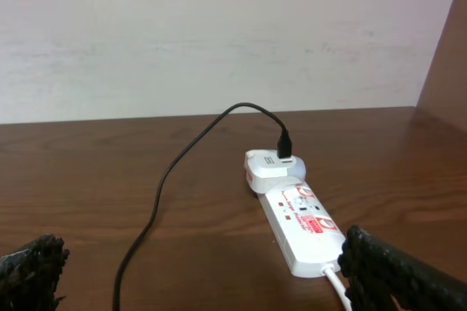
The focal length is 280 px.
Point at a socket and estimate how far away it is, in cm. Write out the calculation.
Location: (297, 221)
Edges: (278, 241), (330, 218)
Size in pixels = √((330 − 278)² + (241 − 218)²) = 57 px
Physical size ≈ 6.1 cm
Distance from the camera = focal length × physical size ÷ size in pixels = 280 × 6.1 ÷ 57 = 30.0 cm
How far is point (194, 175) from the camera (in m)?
0.420
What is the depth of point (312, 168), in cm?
43.3
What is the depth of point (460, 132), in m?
0.526
